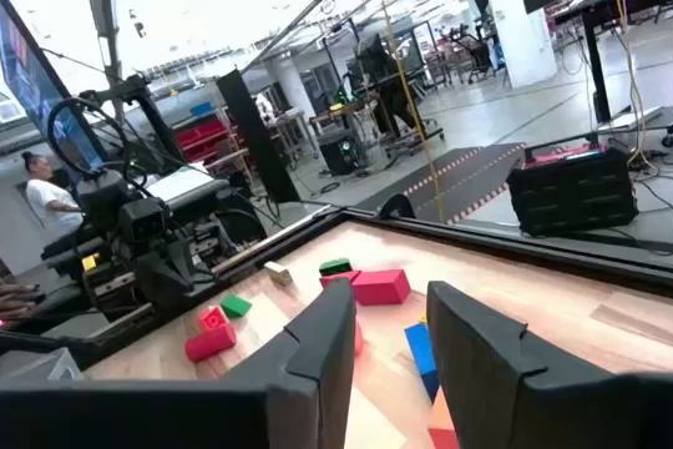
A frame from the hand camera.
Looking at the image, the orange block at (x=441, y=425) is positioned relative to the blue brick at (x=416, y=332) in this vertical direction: down.
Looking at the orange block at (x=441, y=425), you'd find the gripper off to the left in this shot.
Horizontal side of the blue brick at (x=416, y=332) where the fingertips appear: left
